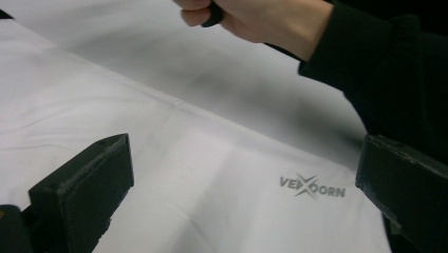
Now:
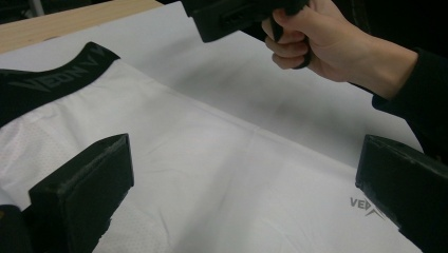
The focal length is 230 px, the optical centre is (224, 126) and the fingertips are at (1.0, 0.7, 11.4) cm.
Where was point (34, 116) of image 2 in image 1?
out of view
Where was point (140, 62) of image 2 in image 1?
[33, 22]
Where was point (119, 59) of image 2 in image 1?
[11, 19]
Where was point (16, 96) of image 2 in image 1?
out of view
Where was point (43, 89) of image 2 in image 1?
out of view
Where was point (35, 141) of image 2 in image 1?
out of view
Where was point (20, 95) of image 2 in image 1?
out of view
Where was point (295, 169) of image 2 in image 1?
[218, 146]
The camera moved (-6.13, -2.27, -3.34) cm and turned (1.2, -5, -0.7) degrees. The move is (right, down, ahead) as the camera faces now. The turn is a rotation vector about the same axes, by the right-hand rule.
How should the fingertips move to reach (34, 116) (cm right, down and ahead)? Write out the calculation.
Match in image 1: out of view, so can't triangulate
Depth ≈ 17.4 cm
Right of the camera = (x - centre x) * depth / focal length = (34 - 224) * 17.4 / 230 = -14.4 cm
Down from the camera = (y - centre y) * depth / focal length = (116 - 126) * 17.4 / 230 = -0.8 cm
From the fingertips = (right, down, depth) - fingertips = (-14.4, -0.8, 17.4) - (1.0, 0.7, 11.4) = (-15.4, -1.5, 6.0) cm
If I closed now, would that point be between the fingertips? no
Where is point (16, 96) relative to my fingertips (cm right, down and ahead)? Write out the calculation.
Match in image 1: out of view, so can't triangulate
Depth ≈ 17.4 cm
Right of the camera ≈ -15.9 cm
Down from the camera ≈ -2.3 cm
From the fingertips = (right, down, depth) - fingertips = (-15.9, -2.3, 17.4) - (1.0, 0.7, 11.4) = (-16.9, -3.0, 6.0) cm
If I closed now, would that point be between the fingertips? no
